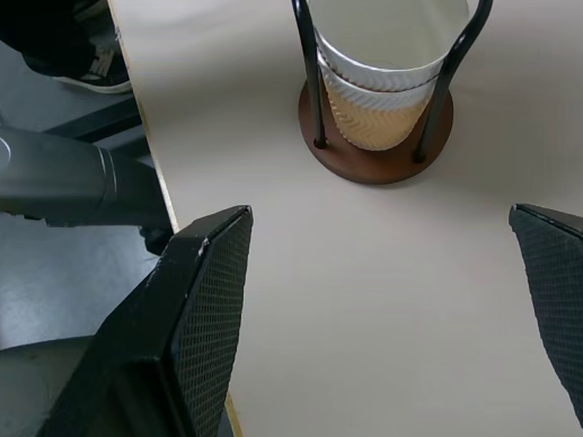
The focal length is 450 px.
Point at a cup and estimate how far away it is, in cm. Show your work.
Location: (412, 20)
Endpoints: (318, 45), (467, 4)
Size in pixels = √((467 − 318)² + (45 − 4)²) = 155 px
Physical size ≈ 7.5 cm
Depth = focal length × physical size ÷ size in pixels = 450 × 7.5 ÷ 155 = 21.8 cm
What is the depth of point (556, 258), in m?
0.084
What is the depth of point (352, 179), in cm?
30.5
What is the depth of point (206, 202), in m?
0.311
